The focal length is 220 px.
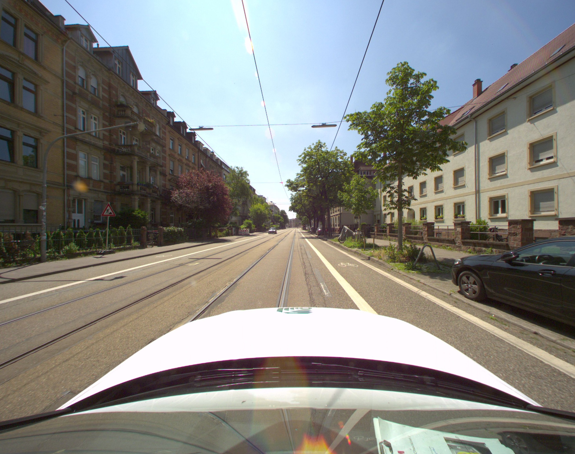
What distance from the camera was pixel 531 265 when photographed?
350 centimetres

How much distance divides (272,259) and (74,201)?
1926 centimetres

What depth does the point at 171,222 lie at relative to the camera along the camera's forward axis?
30.7 metres

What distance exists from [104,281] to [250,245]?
12.2 metres

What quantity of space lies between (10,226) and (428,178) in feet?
113

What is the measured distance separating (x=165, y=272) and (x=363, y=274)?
6625 millimetres

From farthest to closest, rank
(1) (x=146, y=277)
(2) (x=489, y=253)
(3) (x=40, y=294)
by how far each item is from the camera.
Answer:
(1) (x=146, y=277) → (3) (x=40, y=294) → (2) (x=489, y=253)

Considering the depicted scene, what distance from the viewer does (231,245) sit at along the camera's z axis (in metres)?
19.0

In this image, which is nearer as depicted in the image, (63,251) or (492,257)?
(492,257)

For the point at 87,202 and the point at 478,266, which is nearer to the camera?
the point at 478,266

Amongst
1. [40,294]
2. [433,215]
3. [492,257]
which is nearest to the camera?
[492,257]

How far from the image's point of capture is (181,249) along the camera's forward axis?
1609cm

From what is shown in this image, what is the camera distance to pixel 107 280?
6259mm

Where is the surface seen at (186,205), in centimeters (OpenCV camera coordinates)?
(-1186, -226, 2429)

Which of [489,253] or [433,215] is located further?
[433,215]

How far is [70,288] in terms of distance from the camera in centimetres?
552

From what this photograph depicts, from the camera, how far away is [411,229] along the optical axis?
16741 millimetres

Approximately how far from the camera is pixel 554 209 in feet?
39.9

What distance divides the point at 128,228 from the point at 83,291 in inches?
605

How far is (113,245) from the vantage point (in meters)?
13.5

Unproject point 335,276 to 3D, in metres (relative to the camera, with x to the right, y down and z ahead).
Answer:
(1.37, 1.56, 6.64)

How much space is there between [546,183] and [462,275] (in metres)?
14.0

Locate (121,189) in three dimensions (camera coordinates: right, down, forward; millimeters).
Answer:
(-16432, -3474, 20846)
